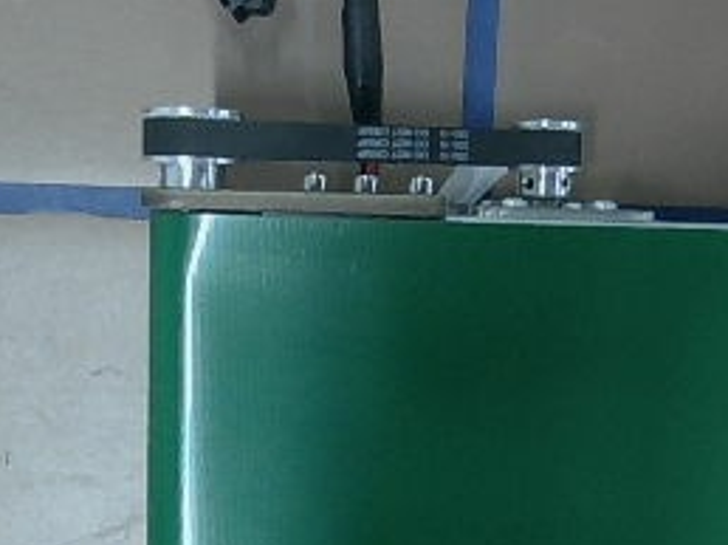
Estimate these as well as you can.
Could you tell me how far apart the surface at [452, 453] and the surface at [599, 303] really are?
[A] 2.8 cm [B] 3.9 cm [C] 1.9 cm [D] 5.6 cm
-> [D]
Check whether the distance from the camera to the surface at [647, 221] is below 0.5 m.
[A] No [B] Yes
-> [B]
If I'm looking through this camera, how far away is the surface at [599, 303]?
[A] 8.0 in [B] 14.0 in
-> [B]
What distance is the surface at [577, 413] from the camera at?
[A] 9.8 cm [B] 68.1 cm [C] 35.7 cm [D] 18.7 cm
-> [C]
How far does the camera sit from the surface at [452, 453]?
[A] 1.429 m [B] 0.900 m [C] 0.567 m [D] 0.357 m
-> [D]
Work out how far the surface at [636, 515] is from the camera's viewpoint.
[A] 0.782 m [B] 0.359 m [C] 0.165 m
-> [B]
